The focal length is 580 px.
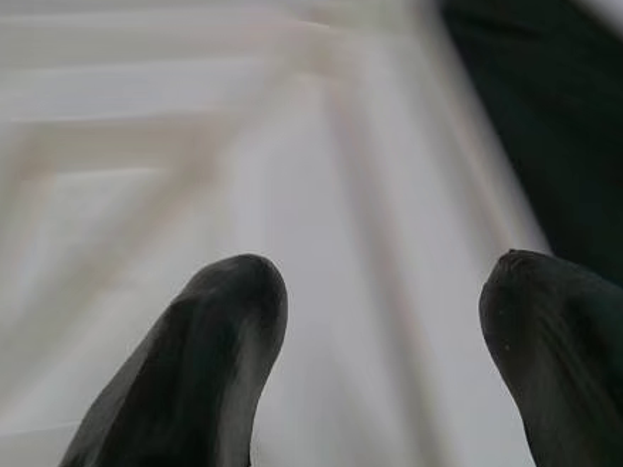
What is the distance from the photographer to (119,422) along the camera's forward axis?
62mm

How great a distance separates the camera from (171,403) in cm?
6.2

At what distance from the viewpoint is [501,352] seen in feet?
0.30

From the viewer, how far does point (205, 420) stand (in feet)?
0.20

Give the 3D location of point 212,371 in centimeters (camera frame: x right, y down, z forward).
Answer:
(-1.2, 1.6, 6.8)

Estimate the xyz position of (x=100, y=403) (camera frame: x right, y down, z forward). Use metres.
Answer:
(-0.024, 0.019, 0.066)

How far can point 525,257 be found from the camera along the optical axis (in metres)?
0.09

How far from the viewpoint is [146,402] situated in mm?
63

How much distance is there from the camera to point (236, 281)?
0.09 meters

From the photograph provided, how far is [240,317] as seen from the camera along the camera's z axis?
0.08 meters

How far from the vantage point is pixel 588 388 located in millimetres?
64

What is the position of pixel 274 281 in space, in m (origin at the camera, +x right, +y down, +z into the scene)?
(-0.006, 0.008, 0.094)
